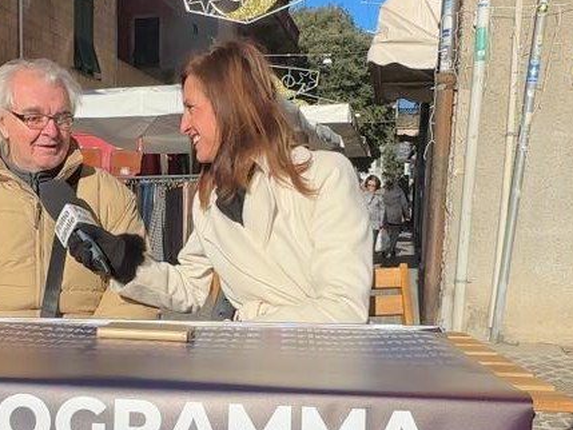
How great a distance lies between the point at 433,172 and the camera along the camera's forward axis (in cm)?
746

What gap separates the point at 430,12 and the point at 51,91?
626 cm

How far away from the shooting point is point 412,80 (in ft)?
33.7

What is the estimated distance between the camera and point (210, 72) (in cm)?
235

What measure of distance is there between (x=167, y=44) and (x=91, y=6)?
21.6 ft

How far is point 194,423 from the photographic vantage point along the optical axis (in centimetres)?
128

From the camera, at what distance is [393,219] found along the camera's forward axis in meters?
16.7

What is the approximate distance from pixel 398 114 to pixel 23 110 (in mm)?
22637

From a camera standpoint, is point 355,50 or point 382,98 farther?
point 355,50

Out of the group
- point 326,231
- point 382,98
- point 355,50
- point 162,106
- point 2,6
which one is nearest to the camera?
point 326,231

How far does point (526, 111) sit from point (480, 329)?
5.77 ft

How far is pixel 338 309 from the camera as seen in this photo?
2.13 meters

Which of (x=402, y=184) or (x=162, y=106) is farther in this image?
(x=402, y=184)

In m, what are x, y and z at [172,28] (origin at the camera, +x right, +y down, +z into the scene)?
(-3.68, -5.87, 27.99)

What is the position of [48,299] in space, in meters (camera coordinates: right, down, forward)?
(-0.67, 0.24, 2.38)

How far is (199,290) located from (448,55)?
505 centimetres

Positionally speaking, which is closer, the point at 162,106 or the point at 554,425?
the point at 554,425

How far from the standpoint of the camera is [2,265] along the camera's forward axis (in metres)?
2.51

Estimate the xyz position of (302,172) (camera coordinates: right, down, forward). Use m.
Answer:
(0.04, -0.11, 2.29)

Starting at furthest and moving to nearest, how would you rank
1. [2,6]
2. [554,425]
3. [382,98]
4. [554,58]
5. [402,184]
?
1. [402,184]
2. [2,6]
3. [382,98]
4. [554,58]
5. [554,425]

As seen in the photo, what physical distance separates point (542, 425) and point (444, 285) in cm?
246

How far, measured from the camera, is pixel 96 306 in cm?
264

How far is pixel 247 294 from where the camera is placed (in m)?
2.37
